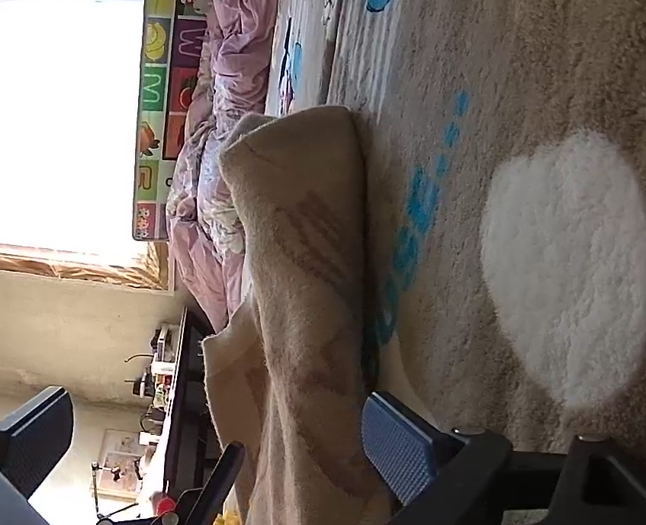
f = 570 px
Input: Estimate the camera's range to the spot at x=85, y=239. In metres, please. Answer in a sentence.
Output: Relative to the camera, the spot at x=85, y=239 sits at a depth of 2.15m.
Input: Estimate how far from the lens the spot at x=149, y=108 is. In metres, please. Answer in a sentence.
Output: The distance from the camera to the spot at x=149, y=108 is 1.85m.
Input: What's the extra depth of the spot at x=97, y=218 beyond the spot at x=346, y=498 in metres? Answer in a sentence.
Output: The range offset of the spot at x=97, y=218 beyond the spot at x=346, y=498 is 1.88m.
